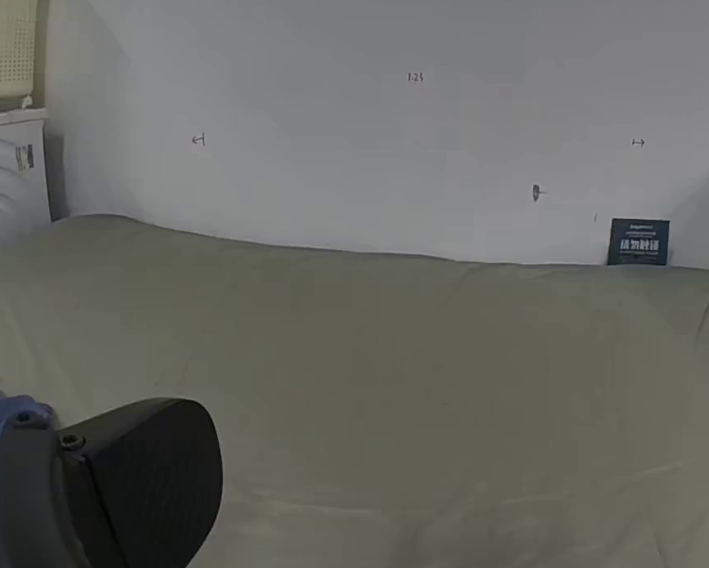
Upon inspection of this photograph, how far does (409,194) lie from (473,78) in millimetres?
346

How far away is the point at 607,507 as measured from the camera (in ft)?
1.41

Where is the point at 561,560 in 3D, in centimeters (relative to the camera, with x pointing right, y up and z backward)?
(17.7, -28.5, -38.6)

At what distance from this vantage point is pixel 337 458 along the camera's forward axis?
550 millimetres

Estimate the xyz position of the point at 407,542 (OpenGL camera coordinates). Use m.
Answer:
(0.036, -0.263, -0.434)

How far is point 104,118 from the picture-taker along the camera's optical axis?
1377mm

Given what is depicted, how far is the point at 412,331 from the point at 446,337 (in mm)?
63

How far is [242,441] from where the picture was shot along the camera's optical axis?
1.878ft

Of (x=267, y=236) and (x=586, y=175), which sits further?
(x=267, y=236)

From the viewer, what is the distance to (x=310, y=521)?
0.47 metres

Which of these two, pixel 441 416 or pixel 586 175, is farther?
pixel 586 175

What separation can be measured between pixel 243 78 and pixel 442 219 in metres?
0.68

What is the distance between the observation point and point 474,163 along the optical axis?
1.14 metres

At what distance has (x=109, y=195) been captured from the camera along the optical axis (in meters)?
1.47

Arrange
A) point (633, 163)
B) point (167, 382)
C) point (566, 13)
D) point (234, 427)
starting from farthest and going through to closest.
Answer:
point (633, 163) > point (566, 13) > point (167, 382) > point (234, 427)

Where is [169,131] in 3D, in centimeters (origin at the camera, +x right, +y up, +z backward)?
(-58.5, 42.5, -132.4)

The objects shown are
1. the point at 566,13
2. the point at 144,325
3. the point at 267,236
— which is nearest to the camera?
the point at 144,325

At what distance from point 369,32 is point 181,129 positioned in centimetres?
63.5

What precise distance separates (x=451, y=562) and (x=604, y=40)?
1.16 meters

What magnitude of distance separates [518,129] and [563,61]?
0.704 ft

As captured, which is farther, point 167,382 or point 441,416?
point 167,382

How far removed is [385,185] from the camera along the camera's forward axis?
1218 mm

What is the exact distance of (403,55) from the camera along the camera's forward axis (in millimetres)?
1078
